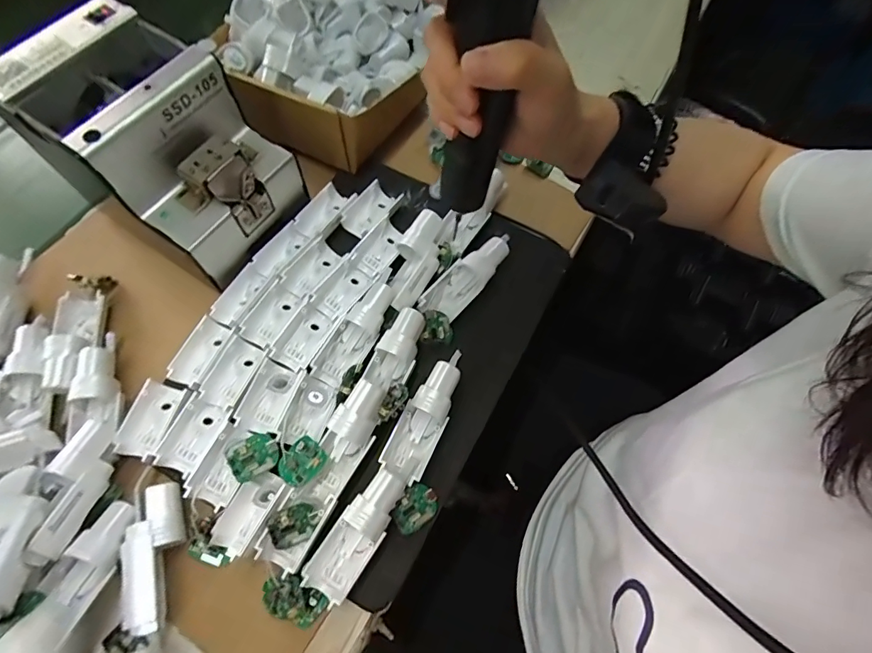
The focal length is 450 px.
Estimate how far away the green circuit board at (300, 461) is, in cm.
33.5
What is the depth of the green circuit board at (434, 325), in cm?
38.4
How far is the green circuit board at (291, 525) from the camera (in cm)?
32.1
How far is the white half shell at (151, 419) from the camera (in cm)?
35.3
